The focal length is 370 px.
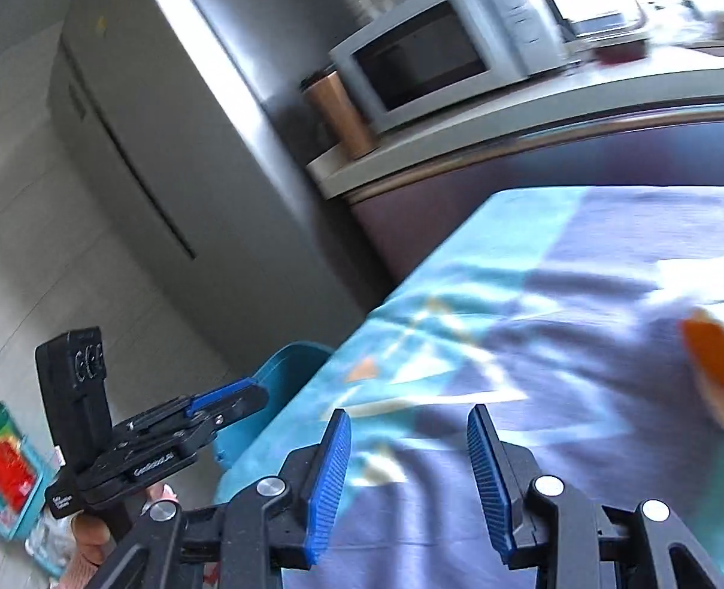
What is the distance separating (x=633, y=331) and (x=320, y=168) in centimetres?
66.9

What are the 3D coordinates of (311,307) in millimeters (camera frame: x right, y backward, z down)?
(-125, -895, 31)

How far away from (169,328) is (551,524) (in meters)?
1.559

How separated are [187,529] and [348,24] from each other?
3.958ft

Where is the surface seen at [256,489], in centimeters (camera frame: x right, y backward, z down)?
(-2.5, -7.3, 4.3)

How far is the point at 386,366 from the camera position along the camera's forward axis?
28.2cm

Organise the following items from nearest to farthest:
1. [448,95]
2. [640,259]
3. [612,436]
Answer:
[612,436] → [640,259] → [448,95]

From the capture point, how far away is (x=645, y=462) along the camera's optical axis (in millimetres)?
117

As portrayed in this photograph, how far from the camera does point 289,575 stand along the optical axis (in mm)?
174

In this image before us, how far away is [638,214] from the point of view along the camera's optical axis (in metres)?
0.248

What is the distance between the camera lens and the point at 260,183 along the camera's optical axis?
69.2cm

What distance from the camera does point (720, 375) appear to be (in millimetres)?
109

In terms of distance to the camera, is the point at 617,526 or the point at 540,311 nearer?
the point at 617,526

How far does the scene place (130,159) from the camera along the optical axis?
2.821 feet

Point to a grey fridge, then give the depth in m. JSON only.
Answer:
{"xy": [165, 111], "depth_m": 0.674}

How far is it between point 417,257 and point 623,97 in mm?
504

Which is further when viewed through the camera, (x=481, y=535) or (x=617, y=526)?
(x=481, y=535)

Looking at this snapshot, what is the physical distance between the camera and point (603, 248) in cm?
24.5

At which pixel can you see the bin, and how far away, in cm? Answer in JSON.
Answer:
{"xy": [291, 369], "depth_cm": 54.4}
